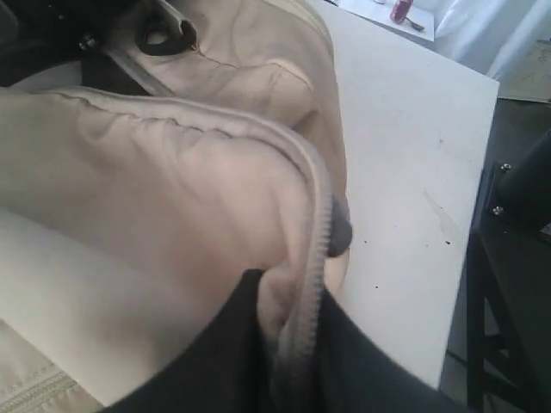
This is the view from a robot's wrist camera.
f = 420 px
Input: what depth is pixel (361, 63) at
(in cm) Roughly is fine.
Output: 61 cm or so.
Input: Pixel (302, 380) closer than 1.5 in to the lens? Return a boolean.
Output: false
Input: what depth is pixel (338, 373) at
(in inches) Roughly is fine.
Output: Pixel (338, 373) sits about 3 in away.
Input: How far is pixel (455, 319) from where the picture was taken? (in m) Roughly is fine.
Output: The camera is 0.37 m from pixel (455, 319).
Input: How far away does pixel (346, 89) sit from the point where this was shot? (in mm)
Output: About 556 mm.
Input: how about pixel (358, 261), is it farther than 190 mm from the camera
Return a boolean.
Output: true
